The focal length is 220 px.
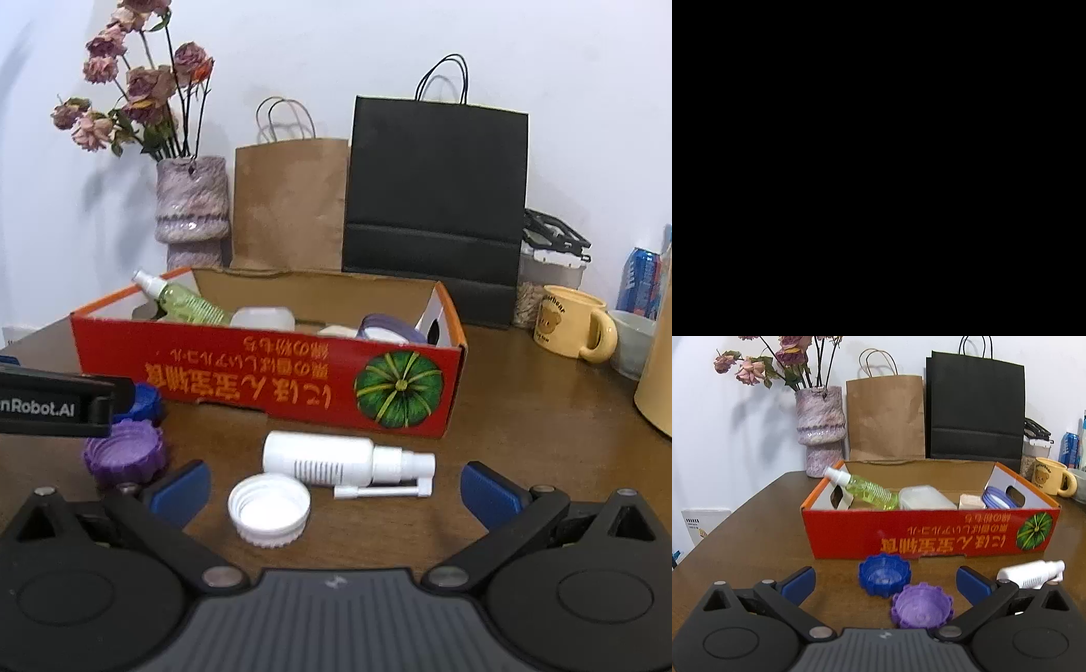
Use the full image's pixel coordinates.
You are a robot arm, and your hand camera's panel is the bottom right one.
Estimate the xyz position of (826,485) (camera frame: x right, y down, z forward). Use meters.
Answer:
(-0.078, -0.027, 0.321)

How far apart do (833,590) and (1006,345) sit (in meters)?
0.767

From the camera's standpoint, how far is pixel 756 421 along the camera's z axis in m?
0.640

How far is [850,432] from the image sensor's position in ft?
1.950

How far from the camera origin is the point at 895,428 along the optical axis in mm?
551

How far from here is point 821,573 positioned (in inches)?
9.64

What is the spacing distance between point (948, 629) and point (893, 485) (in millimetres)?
412

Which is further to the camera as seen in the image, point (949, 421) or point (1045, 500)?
point (949, 421)

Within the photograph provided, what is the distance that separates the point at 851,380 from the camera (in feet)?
1.774

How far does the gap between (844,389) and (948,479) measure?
1.313 feet

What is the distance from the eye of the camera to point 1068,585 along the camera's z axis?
0.184 metres

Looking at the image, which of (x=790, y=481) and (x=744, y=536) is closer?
(x=744, y=536)

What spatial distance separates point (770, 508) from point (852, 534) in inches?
10.44

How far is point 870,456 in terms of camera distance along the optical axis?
0.593 meters

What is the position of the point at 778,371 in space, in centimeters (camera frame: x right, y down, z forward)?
(-28.1, -37.3, 49.3)

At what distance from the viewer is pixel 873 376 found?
560mm

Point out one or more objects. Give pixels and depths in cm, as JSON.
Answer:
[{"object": "purple-rimmed lid", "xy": [998, 500], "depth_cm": 31.3}, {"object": "black paper bag", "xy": [975, 410], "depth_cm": 47.2}, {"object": "brown paper bag", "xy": [886, 417], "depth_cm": 54.7}, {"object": "purple toothed cap", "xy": [920, 609], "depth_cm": 17.3}, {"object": "blue toothed cap", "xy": [884, 577], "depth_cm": 21.6}, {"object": "green spray bottle", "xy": [869, 490], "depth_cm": 34.1}]

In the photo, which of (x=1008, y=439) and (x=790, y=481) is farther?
(x=790, y=481)
